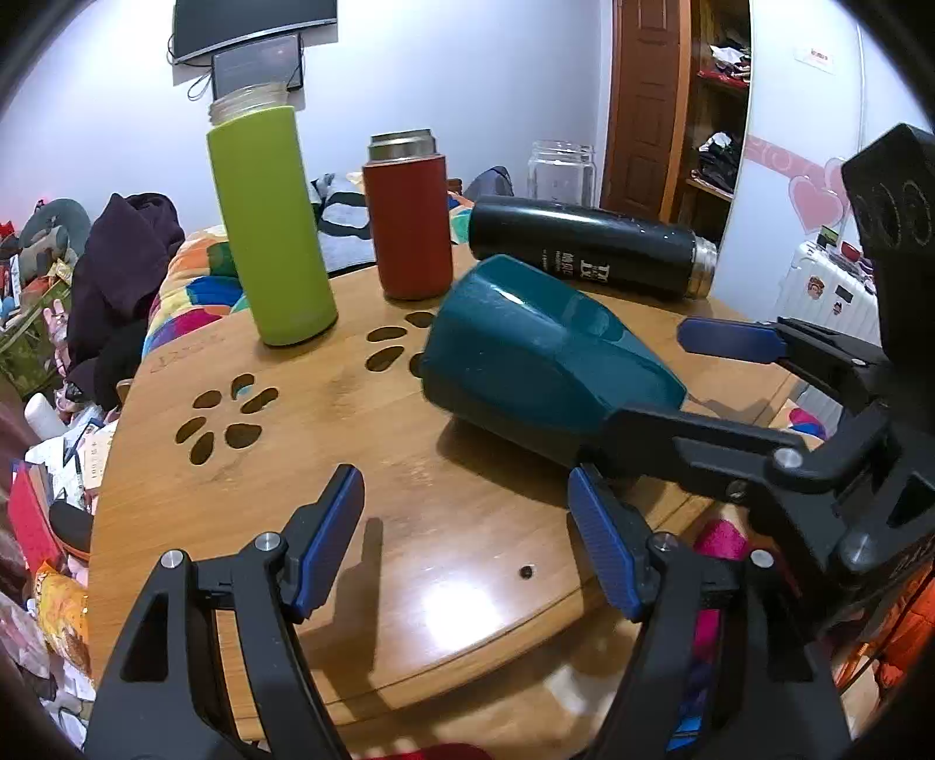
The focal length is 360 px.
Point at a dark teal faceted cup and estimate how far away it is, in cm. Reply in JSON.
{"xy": [544, 373], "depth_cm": 11.5}
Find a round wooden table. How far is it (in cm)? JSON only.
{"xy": [281, 468], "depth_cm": 15.4}
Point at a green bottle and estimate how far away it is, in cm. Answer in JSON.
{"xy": [269, 221], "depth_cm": 18.5}
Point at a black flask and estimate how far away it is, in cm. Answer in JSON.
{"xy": [591, 245], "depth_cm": 26.0}
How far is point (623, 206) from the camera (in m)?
2.145
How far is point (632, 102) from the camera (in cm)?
163.9
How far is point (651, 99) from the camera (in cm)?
150.8
